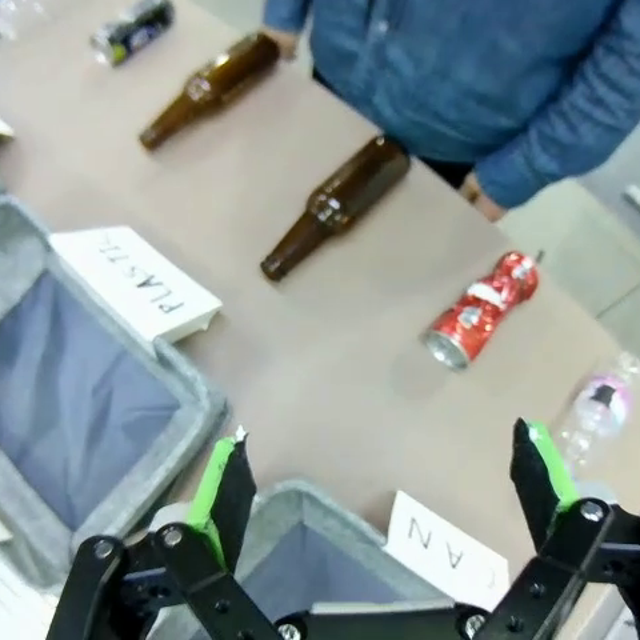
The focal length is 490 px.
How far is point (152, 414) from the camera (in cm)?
40.0
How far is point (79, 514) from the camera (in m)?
0.365
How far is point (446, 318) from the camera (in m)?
0.447
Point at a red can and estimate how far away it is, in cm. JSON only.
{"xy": [483, 310], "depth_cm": 44.9}
